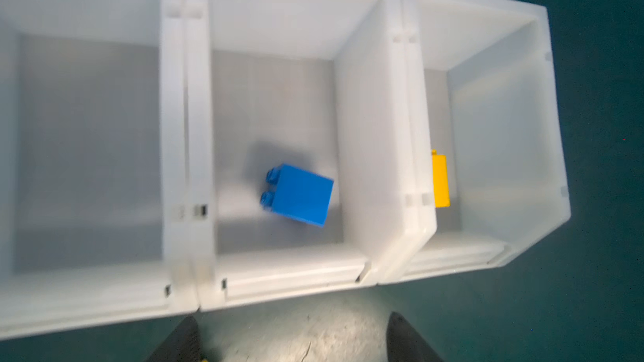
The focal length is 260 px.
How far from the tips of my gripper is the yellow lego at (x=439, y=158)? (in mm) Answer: Distance is 166mm.
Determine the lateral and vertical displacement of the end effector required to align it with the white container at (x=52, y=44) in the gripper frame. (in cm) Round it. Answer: Move the gripper 16cm to the left and 7cm up.
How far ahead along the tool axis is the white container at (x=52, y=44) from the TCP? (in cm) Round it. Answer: 12cm or so.
